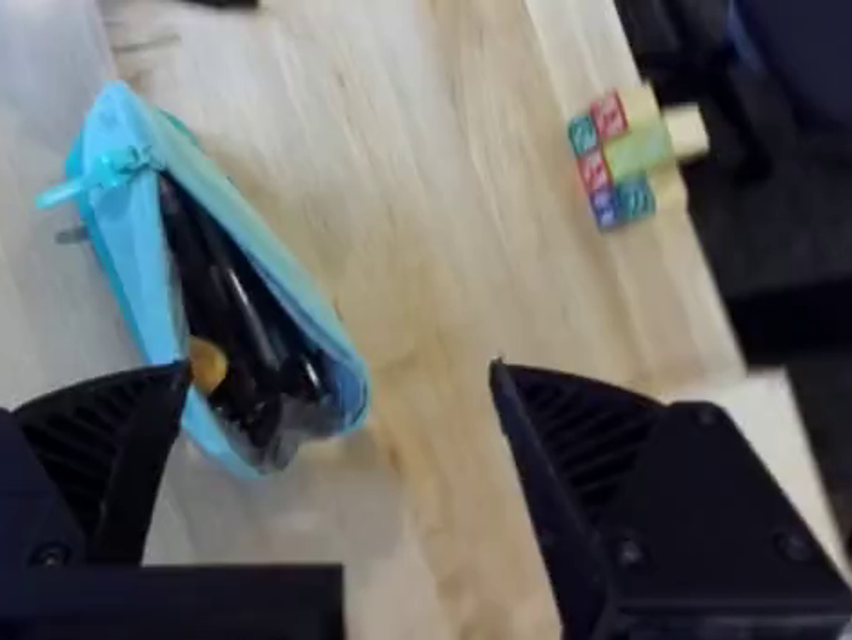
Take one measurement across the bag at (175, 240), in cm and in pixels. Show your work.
Actual size ≈ 21.9 cm
Opposite edges: (91, 111), (304, 439)
Size in pixels = √((304 − 91)² + (439 − 111)²) = 391 px
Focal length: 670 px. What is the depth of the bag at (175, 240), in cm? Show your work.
Distance from the camera = focal length × actual size / size in pixels = 670 × 21.9 / 391 = 37.5 cm
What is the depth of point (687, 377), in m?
0.52
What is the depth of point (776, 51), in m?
1.19
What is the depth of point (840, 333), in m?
1.25
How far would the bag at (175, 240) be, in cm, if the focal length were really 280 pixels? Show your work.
Distance from the camera = focal length × actual size / size in pixels = 280 × 21.9 / 391 = 15.7 cm
